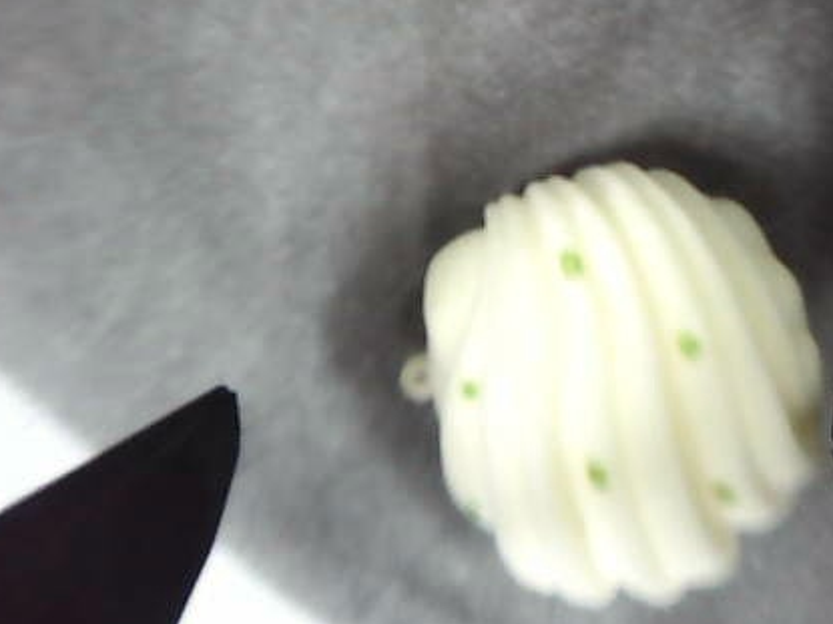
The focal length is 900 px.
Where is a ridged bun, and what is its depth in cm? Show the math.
Location: (621, 372)
Opposite edges: (531, 185), (712, 586)
Apparent size = √((712 − 531)² + (586 − 185)²) = 440 px
Actual size ≈ 5.3 cm
Depth = focal length × actual size ÷ apparent size = 900 × 5.3 ÷ 440 = 10.8 cm
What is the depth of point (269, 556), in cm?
14.5
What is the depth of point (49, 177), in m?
0.136
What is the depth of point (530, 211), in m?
0.115
